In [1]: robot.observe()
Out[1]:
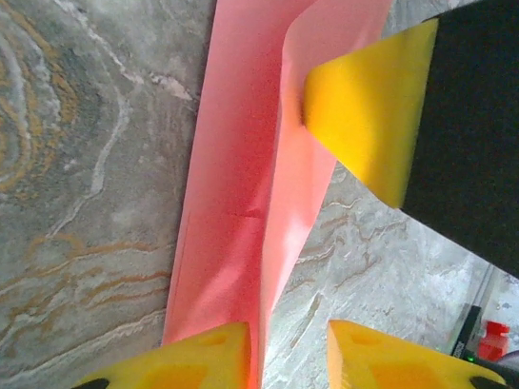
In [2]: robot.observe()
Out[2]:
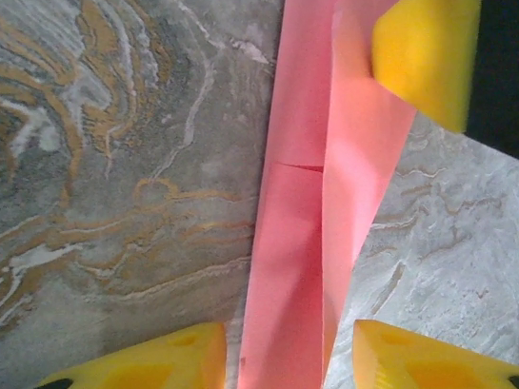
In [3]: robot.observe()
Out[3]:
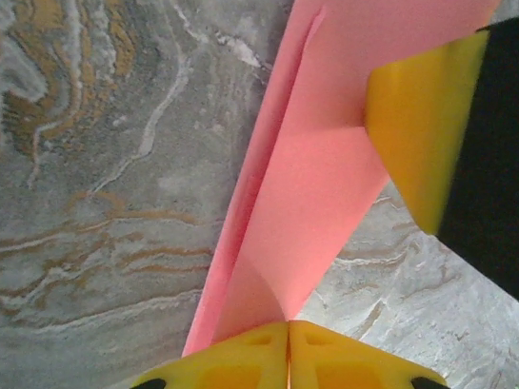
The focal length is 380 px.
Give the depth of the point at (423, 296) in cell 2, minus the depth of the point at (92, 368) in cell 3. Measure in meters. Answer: 0.081 metres
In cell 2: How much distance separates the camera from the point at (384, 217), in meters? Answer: 0.133 metres
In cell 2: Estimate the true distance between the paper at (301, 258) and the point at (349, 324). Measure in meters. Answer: 0.041 metres
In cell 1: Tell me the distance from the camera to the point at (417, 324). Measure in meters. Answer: 0.259 metres
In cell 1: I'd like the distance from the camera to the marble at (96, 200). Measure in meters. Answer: 0.076 metres
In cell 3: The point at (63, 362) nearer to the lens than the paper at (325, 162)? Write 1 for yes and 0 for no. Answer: 1
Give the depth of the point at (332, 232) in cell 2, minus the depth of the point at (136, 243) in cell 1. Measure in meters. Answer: 0.023 metres
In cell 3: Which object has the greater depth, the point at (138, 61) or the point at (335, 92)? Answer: The point at (335, 92)
